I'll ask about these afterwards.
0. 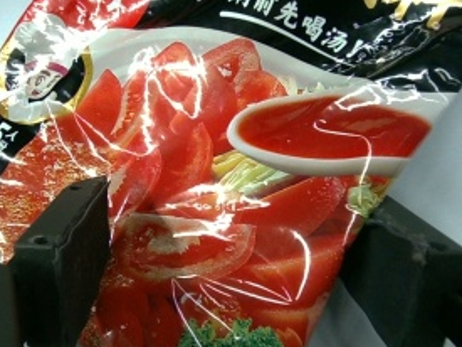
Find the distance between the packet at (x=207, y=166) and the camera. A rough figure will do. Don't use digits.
Nine centimetres.
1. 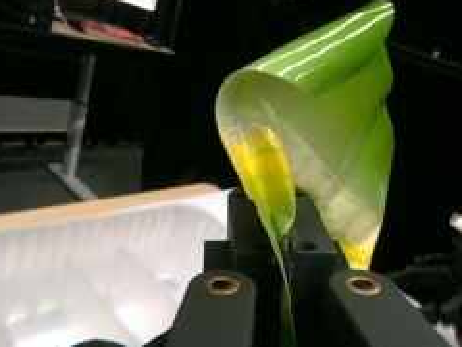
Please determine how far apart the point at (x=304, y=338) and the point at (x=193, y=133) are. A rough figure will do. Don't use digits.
One hundred sixty-nine centimetres.
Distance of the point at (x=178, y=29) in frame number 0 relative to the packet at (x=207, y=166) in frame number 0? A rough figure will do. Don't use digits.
Four centimetres.
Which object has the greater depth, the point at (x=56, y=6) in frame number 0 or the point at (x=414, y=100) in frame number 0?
The point at (x=56, y=6) in frame number 0.
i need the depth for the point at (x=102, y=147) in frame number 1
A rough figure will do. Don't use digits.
Two hundred thirty-eight centimetres.
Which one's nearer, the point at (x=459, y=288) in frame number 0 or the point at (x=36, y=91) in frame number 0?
The point at (x=459, y=288) in frame number 0.
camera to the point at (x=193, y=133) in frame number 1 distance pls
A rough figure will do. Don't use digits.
One hundred seventy-five centimetres.
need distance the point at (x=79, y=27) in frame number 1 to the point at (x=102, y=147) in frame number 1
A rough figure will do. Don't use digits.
One hundred fourteen centimetres.
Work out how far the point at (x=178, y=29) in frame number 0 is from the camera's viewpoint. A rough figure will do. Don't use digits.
Ten centimetres.
